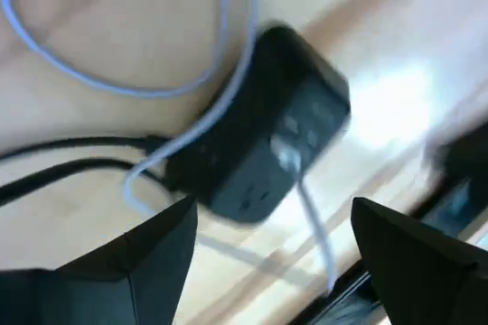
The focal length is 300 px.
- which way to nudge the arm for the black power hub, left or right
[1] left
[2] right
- 2
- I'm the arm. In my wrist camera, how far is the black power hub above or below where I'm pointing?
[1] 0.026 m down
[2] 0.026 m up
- 2
